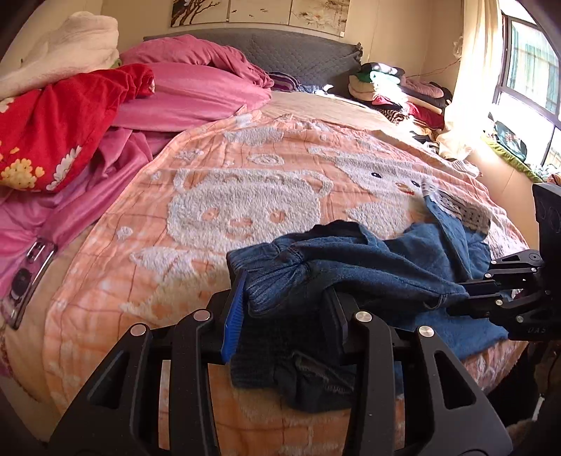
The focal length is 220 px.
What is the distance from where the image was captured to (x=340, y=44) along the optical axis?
1.49 meters

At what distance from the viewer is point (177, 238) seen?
23.9cm

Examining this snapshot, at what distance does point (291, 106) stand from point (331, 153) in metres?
0.62

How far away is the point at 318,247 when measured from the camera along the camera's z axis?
0.12 m

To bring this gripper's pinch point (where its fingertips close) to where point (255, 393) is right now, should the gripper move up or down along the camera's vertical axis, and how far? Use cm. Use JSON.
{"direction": "down", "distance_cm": 9.6}

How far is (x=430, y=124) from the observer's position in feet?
4.79

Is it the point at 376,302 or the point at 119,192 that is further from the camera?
the point at 119,192

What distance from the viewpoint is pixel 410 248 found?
228 millimetres

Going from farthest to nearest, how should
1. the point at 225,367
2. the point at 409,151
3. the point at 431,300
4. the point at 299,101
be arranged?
1. the point at 299,101
2. the point at 409,151
3. the point at 225,367
4. the point at 431,300

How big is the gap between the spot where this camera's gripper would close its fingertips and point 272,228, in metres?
0.14

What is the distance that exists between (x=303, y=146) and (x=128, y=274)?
1.481ft

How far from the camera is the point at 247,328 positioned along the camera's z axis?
0.14 metres

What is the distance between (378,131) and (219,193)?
0.72 metres

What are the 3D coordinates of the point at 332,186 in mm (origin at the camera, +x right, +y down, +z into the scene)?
(90, -64, 353)

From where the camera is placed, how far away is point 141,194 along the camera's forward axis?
28.0cm

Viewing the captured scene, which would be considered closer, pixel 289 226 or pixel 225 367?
pixel 225 367

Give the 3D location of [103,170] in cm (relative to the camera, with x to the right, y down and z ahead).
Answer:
(-29.2, -8.9, 26.3)

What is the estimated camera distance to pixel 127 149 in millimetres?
316

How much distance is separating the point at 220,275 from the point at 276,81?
1729 mm

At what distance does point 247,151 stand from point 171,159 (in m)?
0.17

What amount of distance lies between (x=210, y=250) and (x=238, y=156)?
26.5 centimetres

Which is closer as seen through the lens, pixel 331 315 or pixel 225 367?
pixel 331 315

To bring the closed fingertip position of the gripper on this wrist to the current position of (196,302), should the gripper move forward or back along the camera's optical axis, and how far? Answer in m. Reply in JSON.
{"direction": "forward", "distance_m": 0.046}

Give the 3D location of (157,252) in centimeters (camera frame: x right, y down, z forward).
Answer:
(-13.1, 3.0, 20.4)

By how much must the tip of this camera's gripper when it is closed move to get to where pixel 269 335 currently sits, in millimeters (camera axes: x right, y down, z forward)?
(-7, 42, 5)

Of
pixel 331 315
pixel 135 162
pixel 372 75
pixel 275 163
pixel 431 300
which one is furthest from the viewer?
pixel 372 75

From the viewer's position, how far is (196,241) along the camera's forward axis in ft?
0.79
